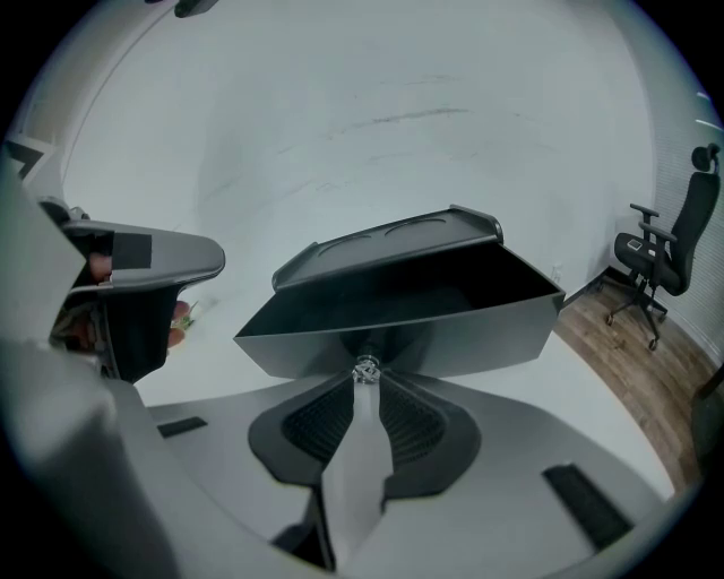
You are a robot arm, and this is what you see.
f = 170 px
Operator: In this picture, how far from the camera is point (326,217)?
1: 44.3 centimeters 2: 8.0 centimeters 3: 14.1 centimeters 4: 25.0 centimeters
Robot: 1
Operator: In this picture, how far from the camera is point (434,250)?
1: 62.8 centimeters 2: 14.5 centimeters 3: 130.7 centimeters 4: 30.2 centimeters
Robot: 2
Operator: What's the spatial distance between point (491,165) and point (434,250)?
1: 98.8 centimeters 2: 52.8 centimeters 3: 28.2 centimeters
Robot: 2
